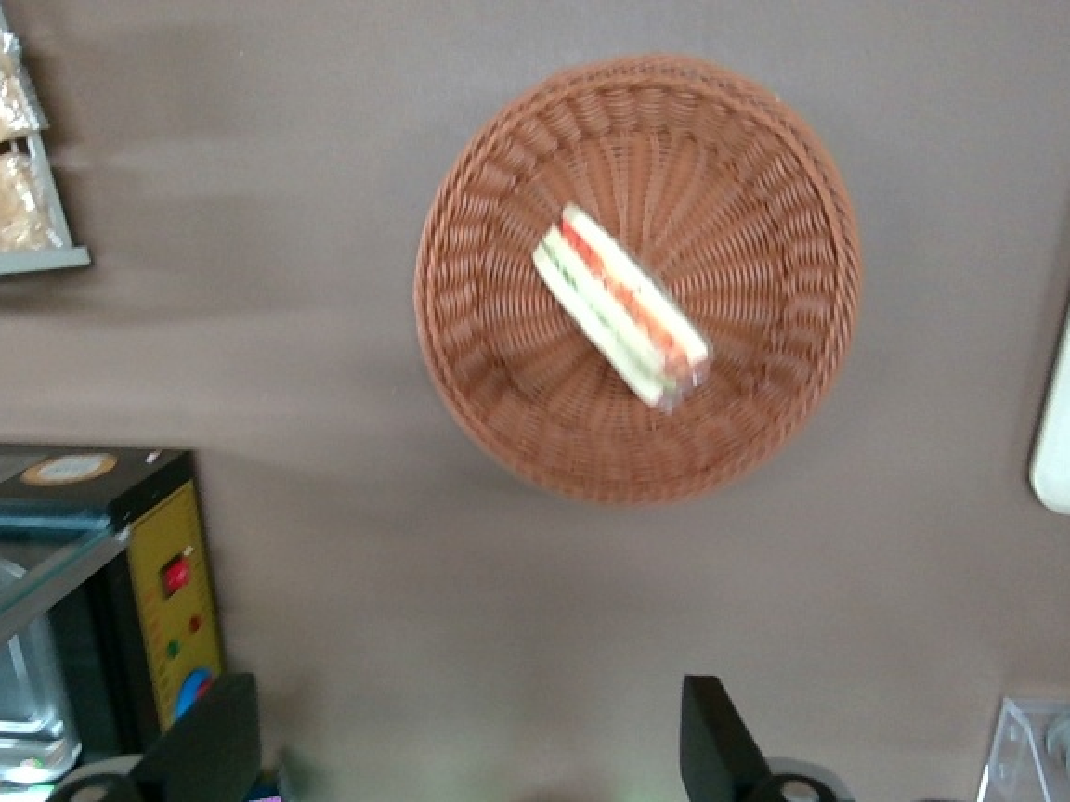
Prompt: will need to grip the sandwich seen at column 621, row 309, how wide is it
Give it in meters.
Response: about 0.053 m

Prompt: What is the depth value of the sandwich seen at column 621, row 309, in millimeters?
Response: about 441 mm

